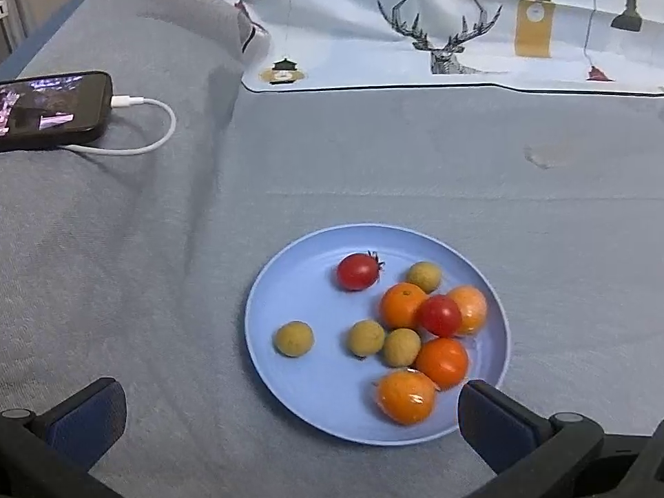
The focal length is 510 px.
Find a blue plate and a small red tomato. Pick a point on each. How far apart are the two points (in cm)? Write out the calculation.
Blue plate: pixel (327, 385), depth ≈ 35.3 cm
Small red tomato: pixel (441, 317), depth ≈ 34.8 cm
Gap across the image ≈ 9.3 cm
Depth gap = 35.3 - 34.8 = 0.5 cm
Total distance = sqrt(gap across the image^2 + depth gap^2) = sqrt(9.3^2 + 0.5^2) = 9.3 cm
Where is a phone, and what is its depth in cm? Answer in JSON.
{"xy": [43, 111], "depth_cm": 30.2}
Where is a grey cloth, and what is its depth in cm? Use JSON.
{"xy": [629, 230], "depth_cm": 46.4}
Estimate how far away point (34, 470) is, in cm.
7.2
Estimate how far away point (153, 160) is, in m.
0.368
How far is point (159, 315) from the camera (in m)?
0.328
